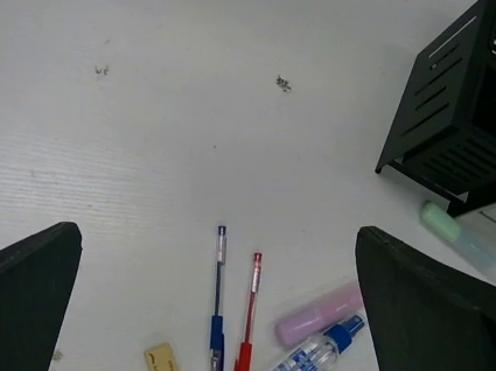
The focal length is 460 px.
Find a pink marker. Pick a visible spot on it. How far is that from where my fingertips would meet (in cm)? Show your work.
Where the fingertips would meet: pixel (215, 232), depth ~ 14.9 cm
Pink marker: pixel (319, 315), depth ~ 42.5 cm
Forward = object depth - fingertip depth = 42.5 - 14.9 = 27.6 cm
Right of the fingertips ~ 8.7 cm
Down from the fingertips ~ 10.9 cm
Straight-line distance = sqrt(forward**2 + right**2 + down**2) = sqrt(27.6**2 + 8.7**2 + 10.9**2) = 30.9 cm
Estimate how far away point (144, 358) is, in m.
0.386
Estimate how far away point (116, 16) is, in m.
0.487
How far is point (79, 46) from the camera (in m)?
0.466
